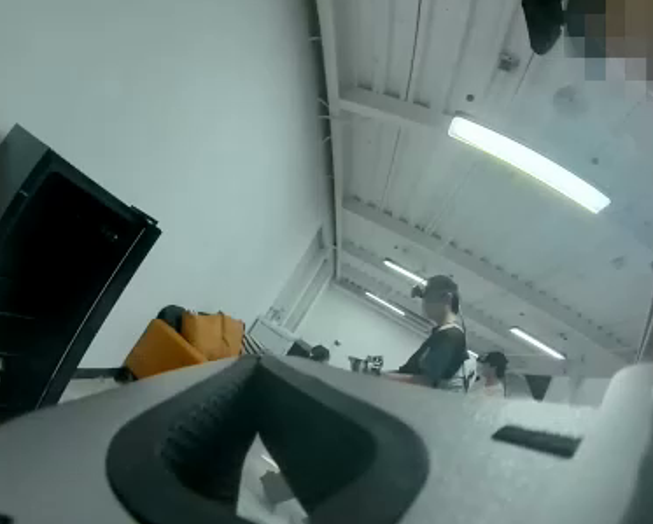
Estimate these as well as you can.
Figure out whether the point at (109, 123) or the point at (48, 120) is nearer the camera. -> Going with the point at (48, 120).
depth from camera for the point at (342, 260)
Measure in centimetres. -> About 518.3cm.
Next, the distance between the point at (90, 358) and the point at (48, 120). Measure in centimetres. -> That's roughly 126.1cm.
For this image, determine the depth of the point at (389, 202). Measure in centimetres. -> It's 335.1cm away.
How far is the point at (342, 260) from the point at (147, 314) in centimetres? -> 407.8cm
